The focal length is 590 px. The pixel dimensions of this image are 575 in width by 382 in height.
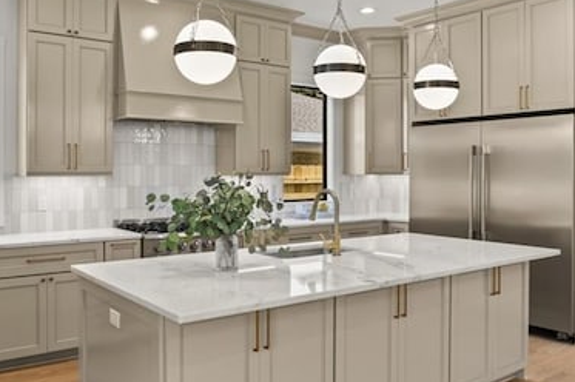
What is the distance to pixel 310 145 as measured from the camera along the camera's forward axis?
6349mm

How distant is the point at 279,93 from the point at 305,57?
952 mm

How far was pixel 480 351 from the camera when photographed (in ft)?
11.2

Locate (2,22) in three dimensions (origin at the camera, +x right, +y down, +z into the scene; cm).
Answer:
(-211, -125, 430)

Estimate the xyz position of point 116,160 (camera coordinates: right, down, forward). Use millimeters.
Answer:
(-1415, -249, 4826)

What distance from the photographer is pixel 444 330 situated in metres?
3.18

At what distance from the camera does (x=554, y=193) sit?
15.2ft

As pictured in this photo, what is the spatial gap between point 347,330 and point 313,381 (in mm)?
281

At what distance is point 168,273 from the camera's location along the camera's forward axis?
2.65 meters

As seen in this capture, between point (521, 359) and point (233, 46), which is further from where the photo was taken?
point (521, 359)

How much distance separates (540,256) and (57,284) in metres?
3.10

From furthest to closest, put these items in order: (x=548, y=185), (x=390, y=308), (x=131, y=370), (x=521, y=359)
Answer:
(x=548, y=185) → (x=521, y=359) → (x=390, y=308) → (x=131, y=370)

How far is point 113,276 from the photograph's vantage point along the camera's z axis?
2.54m

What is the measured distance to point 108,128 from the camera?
451 cm

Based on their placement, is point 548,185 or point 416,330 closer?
point 416,330

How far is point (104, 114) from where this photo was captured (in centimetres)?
447

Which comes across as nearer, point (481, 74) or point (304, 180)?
point (481, 74)

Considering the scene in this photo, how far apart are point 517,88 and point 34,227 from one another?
3970mm

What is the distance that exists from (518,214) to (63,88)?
3.68 metres

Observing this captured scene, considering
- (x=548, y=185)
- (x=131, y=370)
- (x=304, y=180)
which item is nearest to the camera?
(x=131, y=370)

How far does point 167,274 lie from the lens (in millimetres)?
2615

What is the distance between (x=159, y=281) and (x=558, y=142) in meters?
3.45

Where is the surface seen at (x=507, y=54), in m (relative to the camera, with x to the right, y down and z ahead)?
(1.80, -1.12, 4.88)
